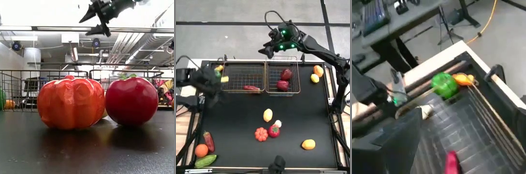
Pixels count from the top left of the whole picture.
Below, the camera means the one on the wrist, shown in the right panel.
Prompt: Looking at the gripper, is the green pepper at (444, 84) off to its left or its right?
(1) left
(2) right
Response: 1

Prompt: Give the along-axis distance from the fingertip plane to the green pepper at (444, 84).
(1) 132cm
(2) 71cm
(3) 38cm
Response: 3

